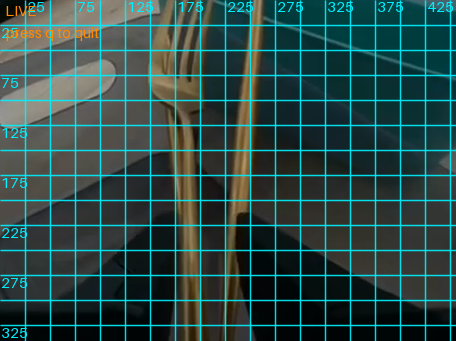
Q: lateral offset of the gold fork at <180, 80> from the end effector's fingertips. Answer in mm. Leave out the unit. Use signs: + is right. -9
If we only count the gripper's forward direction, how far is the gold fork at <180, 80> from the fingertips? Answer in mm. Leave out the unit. 59
